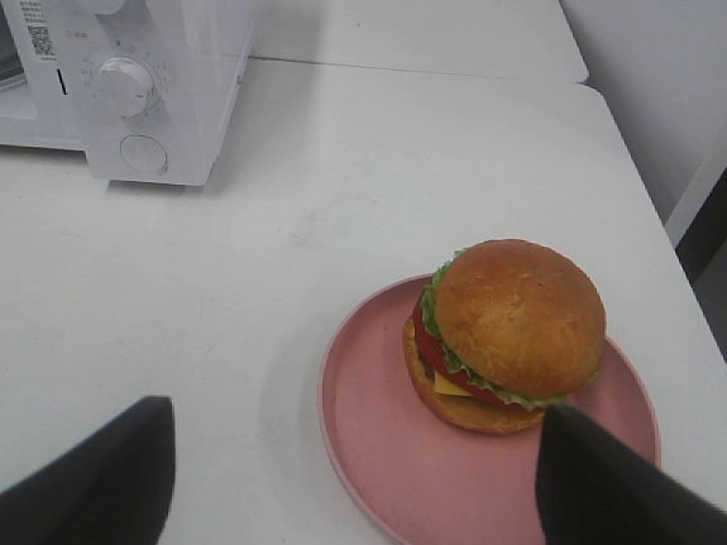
Q1. Within 4 centimeters, is the end effector aimed at the burger?
A1. No

Q2. Tell me how much farther the gripper must advance to line up with the burger. Round it.
A2. 19 centimeters

Q3. Quick one: fingertip distance to the pink plate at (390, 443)? Round it.
A3. 25 centimeters

